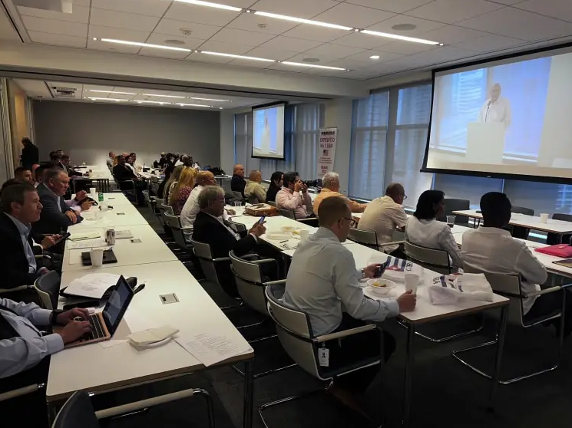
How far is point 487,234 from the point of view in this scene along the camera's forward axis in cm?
291

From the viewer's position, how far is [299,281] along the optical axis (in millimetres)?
2138

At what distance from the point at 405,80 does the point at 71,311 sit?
7743mm

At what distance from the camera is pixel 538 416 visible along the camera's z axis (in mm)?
2448

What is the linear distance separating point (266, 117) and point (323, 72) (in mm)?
5775

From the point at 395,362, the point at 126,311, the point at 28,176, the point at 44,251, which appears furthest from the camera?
the point at 28,176

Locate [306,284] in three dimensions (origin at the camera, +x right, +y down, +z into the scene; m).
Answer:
(0.11, 0.37, 2.10)

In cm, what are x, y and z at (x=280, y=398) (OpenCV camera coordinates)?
(-4, 121, 259)

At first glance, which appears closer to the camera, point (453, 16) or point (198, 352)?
point (198, 352)

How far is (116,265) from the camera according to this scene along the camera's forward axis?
113 inches

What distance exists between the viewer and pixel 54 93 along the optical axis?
1239cm

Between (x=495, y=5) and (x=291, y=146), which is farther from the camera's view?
(x=291, y=146)

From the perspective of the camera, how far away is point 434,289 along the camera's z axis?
90.2 inches

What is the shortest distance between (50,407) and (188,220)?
3311 mm

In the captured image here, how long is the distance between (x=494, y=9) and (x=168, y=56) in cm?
498

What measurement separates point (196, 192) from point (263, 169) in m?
10.3

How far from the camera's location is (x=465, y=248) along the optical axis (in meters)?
3.10

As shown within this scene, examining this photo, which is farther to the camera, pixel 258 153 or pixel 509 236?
pixel 258 153

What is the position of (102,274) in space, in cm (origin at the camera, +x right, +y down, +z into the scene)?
(-116, 39, 249)

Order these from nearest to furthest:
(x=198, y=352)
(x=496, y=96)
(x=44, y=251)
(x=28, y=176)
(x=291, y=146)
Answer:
1. (x=198, y=352)
2. (x=44, y=251)
3. (x=28, y=176)
4. (x=496, y=96)
5. (x=291, y=146)

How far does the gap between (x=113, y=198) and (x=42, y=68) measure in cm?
227

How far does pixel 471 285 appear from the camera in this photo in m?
2.39

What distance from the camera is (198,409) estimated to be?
246cm
